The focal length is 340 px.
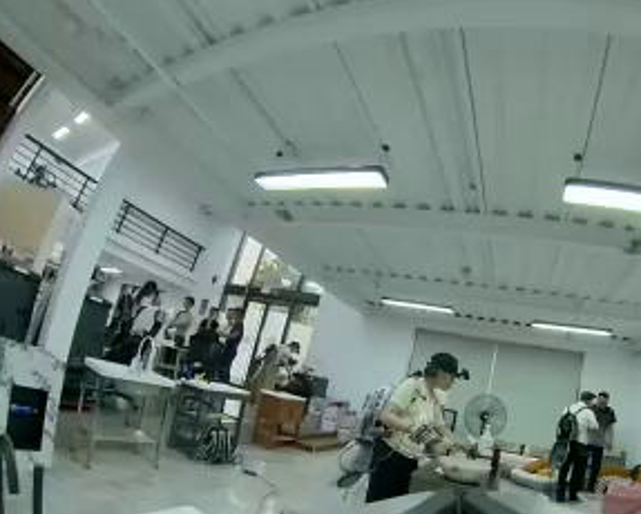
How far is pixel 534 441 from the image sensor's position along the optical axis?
3382 mm

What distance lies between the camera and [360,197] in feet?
11.281

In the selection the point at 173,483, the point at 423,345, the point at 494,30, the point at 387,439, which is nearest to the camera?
the point at 494,30

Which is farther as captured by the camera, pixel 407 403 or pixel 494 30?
pixel 407 403

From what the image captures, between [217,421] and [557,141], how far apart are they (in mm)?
4259

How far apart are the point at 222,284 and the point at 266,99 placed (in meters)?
4.369

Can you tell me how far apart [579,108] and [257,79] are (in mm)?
2095

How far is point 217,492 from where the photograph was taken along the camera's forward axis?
2592 millimetres

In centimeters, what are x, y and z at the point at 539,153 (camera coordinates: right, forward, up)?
(139.5, 195.9, 78.1)

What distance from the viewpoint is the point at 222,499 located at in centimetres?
246.5

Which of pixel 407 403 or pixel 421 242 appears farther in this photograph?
pixel 421 242

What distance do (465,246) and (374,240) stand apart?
3.843 ft

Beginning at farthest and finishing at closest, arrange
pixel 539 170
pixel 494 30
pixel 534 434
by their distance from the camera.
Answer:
pixel 534 434 → pixel 539 170 → pixel 494 30

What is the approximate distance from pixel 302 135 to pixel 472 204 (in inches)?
60.66

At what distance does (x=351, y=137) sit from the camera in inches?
105.23

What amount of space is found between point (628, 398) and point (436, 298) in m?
3.283

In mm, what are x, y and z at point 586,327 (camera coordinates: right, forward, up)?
(3464, 3445, -826)

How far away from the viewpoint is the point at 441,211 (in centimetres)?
307.9

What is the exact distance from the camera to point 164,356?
571.1 cm

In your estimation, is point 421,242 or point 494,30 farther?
point 421,242

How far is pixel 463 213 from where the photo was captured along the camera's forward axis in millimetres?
2953

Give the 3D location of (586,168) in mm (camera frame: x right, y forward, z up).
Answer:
(1733, 1849, 717)

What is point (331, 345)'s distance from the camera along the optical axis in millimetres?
5277
